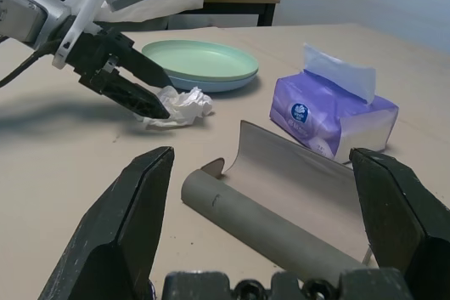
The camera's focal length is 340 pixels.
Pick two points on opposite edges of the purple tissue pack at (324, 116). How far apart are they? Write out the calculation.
Physical size: about 14.6 cm
Opposite edges: (273, 98), (387, 139)
Size in the image = sqrt((387 - 273)^2 + (139 - 98)^2) = 121 px
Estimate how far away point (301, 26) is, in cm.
104.1
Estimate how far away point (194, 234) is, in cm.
25.7
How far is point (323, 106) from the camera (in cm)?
37.2
